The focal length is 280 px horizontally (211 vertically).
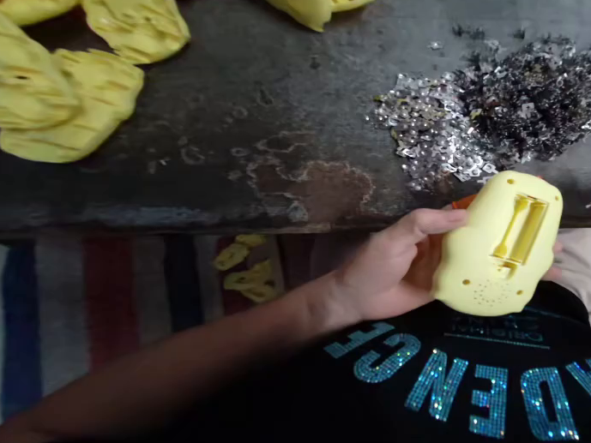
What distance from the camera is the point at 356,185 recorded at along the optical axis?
24.6 cm

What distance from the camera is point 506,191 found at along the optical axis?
130mm

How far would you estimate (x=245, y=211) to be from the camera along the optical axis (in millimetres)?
290

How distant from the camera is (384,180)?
235mm

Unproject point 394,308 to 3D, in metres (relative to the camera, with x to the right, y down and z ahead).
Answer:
(0.057, 0.080, 0.197)

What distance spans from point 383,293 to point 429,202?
9.7cm

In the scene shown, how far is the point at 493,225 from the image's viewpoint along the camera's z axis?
13.3 centimetres

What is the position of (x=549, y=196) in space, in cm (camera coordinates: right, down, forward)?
(13.5, -1.8, 12.3)

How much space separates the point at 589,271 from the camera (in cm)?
24.2

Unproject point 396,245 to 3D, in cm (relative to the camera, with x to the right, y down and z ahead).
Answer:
(4.7, 1.9, 15.8)

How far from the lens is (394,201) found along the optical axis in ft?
0.76

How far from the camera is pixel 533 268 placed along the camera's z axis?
12.8cm

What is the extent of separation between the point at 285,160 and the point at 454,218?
17.4 centimetres

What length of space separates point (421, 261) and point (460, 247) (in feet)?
0.17

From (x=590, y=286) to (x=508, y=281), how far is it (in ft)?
0.90

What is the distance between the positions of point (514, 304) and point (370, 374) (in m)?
0.09

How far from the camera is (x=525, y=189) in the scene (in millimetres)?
126
